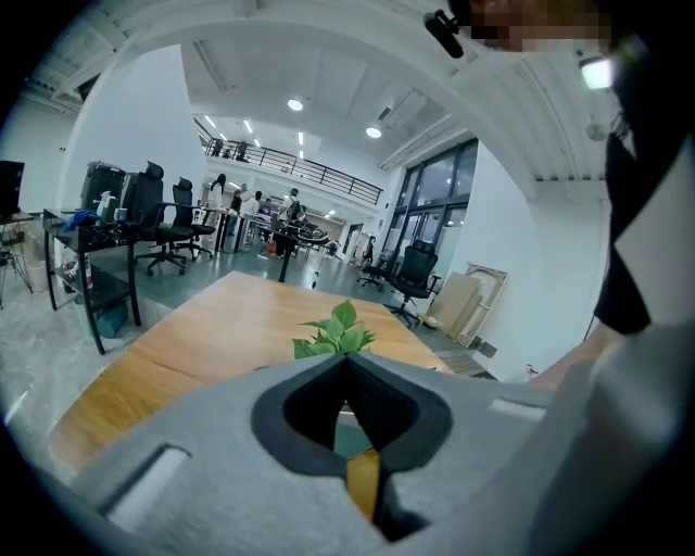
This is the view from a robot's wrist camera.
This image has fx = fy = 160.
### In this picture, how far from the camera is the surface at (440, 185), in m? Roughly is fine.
Roughly 4.0m

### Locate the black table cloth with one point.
I don't see any black table cloth in this image.

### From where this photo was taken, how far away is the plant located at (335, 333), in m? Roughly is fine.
Roughly 0.3m

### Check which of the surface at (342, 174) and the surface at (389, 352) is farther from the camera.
The surface at (342, 174)

